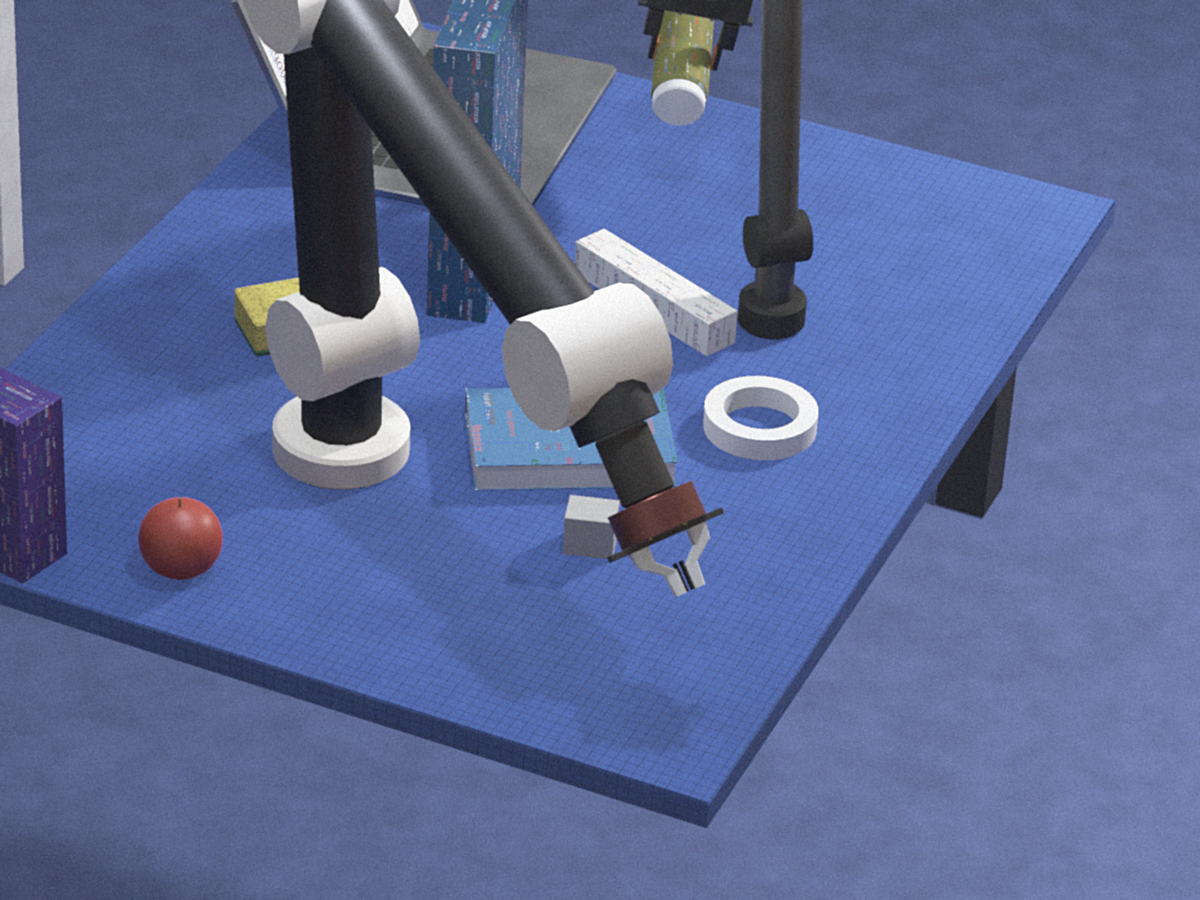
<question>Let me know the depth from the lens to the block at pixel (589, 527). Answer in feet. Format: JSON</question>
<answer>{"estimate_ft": 13.0}</answer>
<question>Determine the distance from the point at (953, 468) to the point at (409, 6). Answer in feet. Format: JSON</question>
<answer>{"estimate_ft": 4.0}</answer>
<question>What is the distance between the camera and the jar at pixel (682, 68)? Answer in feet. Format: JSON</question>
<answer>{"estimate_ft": 14.6}</answer>
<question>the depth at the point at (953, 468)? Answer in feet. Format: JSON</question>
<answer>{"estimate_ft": 18.5}</answer>
